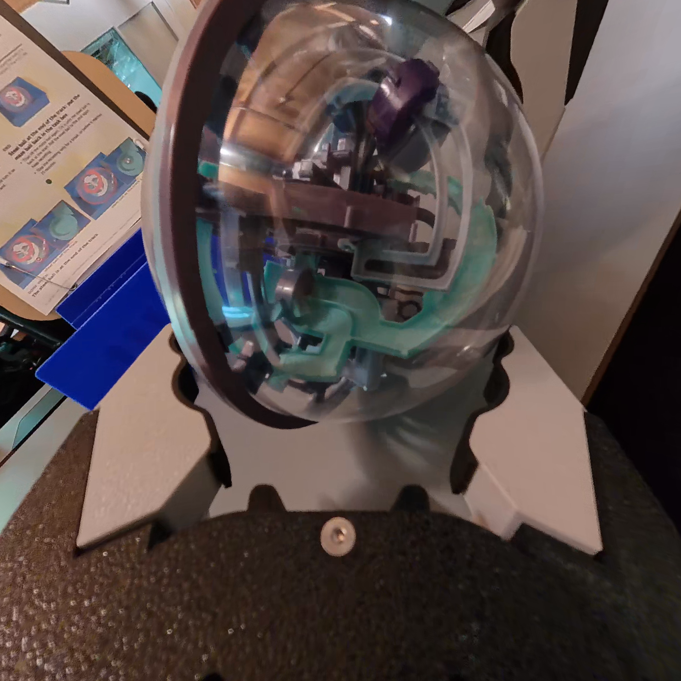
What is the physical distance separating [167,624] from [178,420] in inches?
1.76

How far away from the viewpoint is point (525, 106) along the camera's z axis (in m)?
0.120

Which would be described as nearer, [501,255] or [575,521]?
[575,521]

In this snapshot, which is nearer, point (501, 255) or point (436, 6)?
point (501, 255)

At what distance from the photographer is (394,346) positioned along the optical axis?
3.45 inches

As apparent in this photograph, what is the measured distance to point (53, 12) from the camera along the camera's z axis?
4694 millimetres

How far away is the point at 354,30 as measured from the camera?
0.248 ft

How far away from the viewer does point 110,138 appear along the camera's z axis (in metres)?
0.411

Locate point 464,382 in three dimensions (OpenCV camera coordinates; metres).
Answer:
(0.069, 0.023, 0.159)

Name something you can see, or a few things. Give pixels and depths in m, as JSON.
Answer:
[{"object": "maze ball", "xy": [342, 221], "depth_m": 0.074}, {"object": "printed instruction sheet", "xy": [48, 184], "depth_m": 0.390}, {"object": "white panel", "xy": [589, 184], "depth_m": 0.191}, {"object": "blue box", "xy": [103, 331], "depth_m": 0.255}]

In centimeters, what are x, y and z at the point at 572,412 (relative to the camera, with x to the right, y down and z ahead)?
(6.4, 2.0, 7.9)

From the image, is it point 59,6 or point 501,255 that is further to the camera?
point 59,6

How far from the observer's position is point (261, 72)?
7.0 centimetres

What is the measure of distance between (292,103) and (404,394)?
92 mm

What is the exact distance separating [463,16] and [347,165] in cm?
83.2

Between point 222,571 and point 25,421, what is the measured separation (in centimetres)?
72.0

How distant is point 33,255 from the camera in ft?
1.269

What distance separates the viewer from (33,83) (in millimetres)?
381
